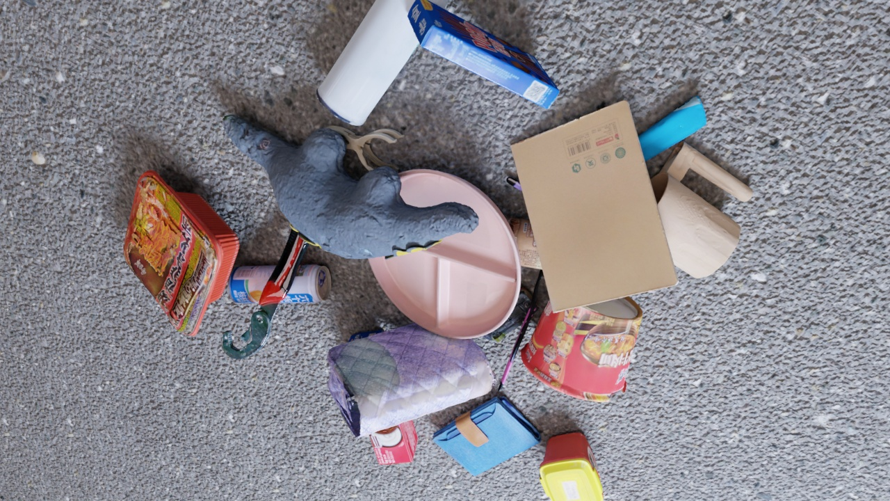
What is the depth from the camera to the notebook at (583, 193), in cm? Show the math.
Edges: (569, 121), (616, 298)
True size parallel to the image plane ≈ 20.6 cm
Size in pixels = √((616 - 569)² + (298 - 121)²) = 183 px
Focal length ≈ 640 px
Distance from the camera = focal length × true size / size in pixels = 640 × 20.6 / 183 = 72.0 cm
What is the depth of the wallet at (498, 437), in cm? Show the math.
Edges: (451, 457), (524, 415)
True size parallel to the image plane ≈ 12.6 cm
Size in pixels = √((524 - 451)² + (457 - 415)²) = 84 px
Distance from the camera = focal length × true size / size in pixels = 640 × 12.6 / 84 = 96.0 cm
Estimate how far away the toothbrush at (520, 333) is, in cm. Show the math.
Edges: (542, 270), (498, 393)
True size parallel to the image plane ≈ 16.8 cm
Size in pixels = √((542 - 498)² + (393 - 270)²) = 131 px
Distance from the camera = focal length × true size / size in pixels = 640 × 16.8 / 131 = 82.1 cm
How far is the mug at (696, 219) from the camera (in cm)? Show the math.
Edges: (650, 181), (738, 242)
True size parallel to the image plane ≈ 12.3 cm
Size in pixels = √((738 - 650)² + (242 - 181)²) = 107 px
Distance from the camera = focal length × true size / size in pixels = 640 × 12.3 / 107 = 73.6 cm
